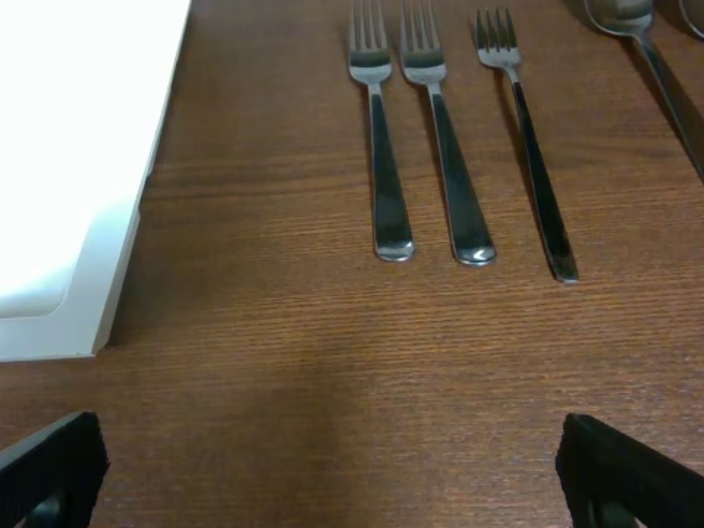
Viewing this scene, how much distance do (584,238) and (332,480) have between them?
156 mm

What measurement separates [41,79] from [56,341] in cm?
24.6

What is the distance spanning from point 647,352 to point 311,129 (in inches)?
7.75

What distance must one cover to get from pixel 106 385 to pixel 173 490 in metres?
0.06

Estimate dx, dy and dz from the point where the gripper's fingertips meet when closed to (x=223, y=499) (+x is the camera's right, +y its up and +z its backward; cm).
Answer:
(-4.2, -5.3, -7.8)

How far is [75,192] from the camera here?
25.3 cm

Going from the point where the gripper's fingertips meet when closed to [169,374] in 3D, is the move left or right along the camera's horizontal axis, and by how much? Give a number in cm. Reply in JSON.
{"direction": "left", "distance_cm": 7.3}

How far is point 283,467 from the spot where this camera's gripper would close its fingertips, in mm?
96

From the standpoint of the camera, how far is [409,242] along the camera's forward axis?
227 millimetres

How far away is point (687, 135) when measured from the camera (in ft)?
0.84

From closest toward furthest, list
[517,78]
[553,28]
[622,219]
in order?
[622,219] < [517,78] < [553,28]

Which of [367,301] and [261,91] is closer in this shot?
[367,301]

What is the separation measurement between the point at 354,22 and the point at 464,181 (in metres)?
0.15

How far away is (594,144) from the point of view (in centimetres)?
25.7

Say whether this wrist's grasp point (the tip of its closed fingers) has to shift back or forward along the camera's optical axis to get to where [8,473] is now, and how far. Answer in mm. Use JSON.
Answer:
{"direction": "back", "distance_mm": 29}

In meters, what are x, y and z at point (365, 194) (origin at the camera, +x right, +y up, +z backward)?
(0.007, 0.036, -0.246)

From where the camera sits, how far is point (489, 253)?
222 millimetres

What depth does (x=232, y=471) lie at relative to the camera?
0.18 m

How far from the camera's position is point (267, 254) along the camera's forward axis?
22.9 centimetres

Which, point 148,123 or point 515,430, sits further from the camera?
point 148,123

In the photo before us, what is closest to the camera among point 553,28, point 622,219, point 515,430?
point 515,430

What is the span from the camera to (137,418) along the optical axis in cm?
19.0

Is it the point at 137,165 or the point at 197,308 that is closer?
the point at 137,165

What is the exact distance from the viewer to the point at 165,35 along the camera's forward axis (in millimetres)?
245

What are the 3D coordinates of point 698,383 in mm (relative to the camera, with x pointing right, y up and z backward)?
(134, -46, -190)

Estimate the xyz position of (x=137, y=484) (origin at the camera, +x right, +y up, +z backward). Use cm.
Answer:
(-8.2, -8.4, -17.6)

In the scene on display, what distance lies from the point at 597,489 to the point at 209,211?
8.26 inches
